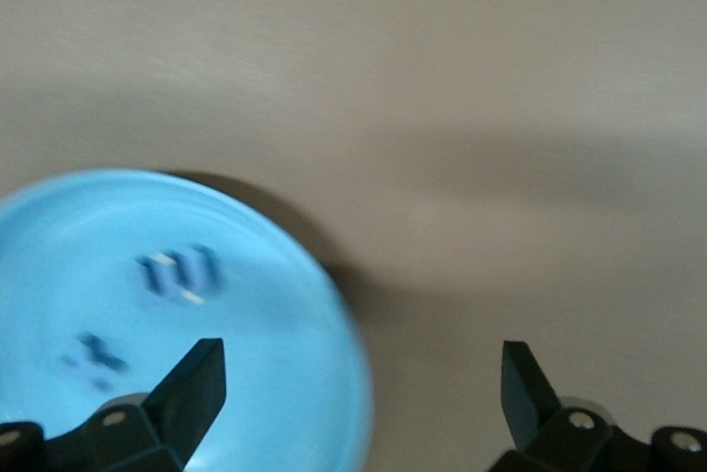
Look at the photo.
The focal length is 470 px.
to reach the blue plate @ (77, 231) the gripper should move how much each direction in its frame
Roughly is fine. -> Left by 135 mm, then up by 38 mm, then forward by 54 mm
